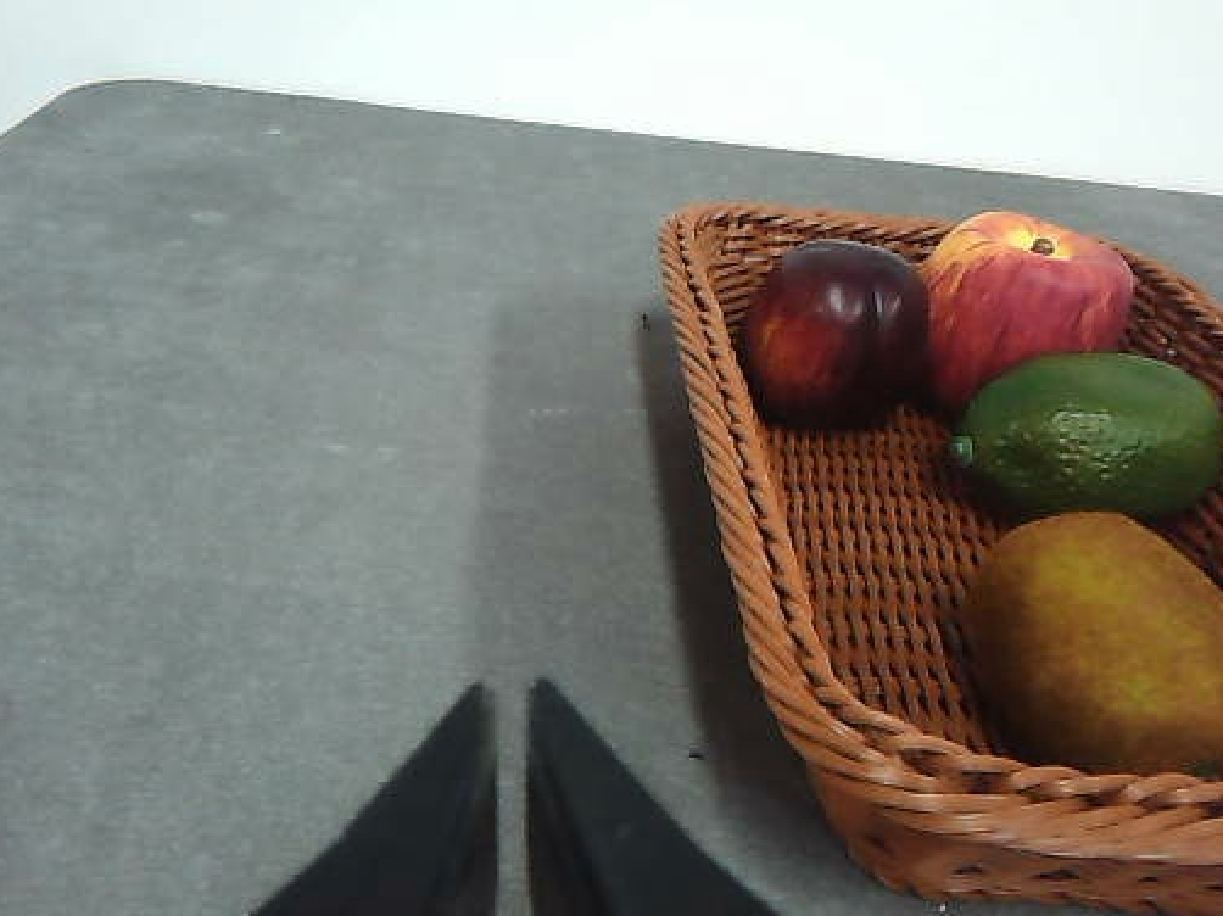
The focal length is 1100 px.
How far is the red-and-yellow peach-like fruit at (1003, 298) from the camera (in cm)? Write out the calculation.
Real span ≈ 6.7 cm
Edge pixels: (926, 328), (1119, 254)
Span in the image = √((1119 - 926)² + (328 - 254)²) = 207 px
Distance from the camera = focal length · real span / span in the image = 1100 · 6.7 / 207 = 35.6 cm
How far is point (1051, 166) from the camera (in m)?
0.716
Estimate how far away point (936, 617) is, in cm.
30.9
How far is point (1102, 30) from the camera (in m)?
0.667
